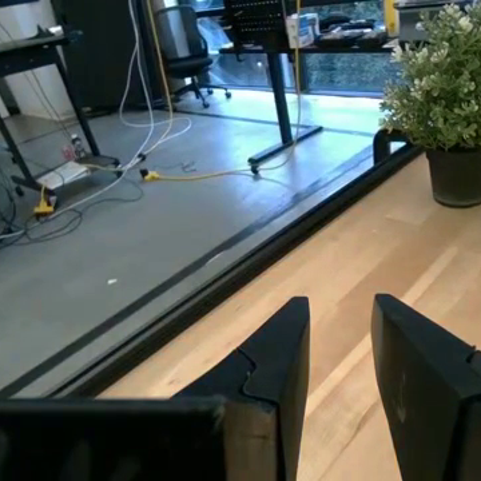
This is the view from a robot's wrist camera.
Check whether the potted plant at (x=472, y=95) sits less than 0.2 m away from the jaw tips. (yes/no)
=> no
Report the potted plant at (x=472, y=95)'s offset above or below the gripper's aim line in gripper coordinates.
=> up 0.048 m
